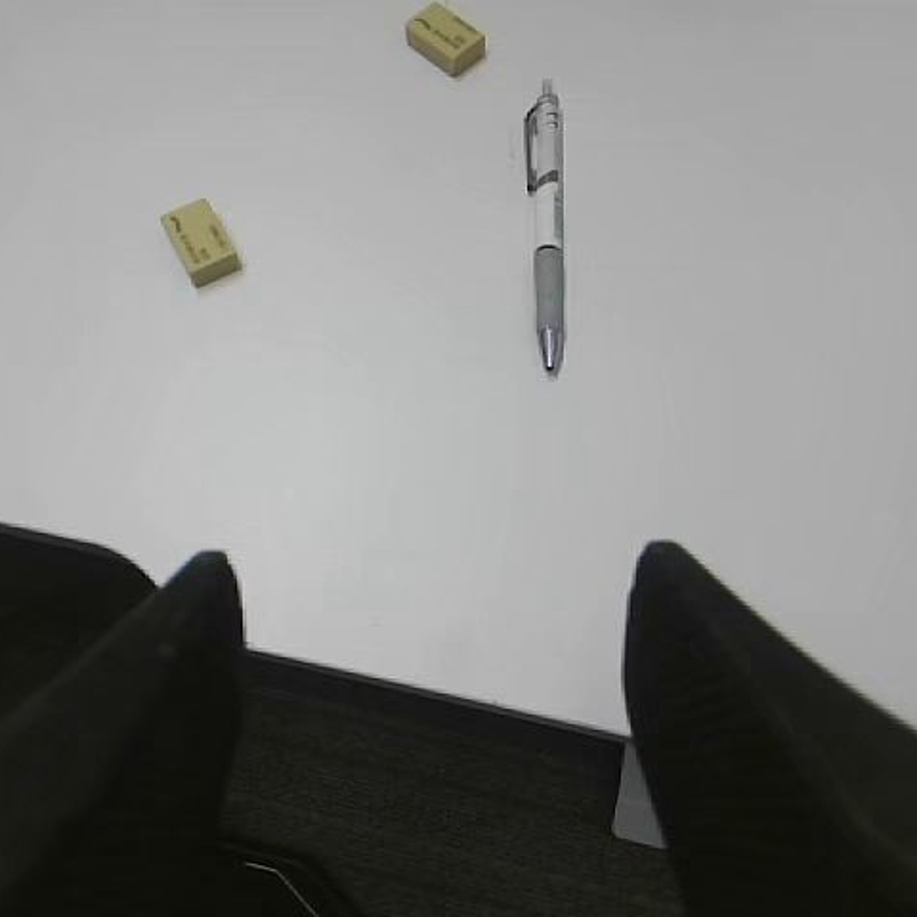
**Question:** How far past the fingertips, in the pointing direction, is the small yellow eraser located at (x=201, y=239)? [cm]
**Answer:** 28.7

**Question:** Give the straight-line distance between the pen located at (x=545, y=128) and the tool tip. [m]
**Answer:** 0.332

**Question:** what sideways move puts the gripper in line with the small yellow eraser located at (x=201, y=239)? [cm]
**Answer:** left by 9.3

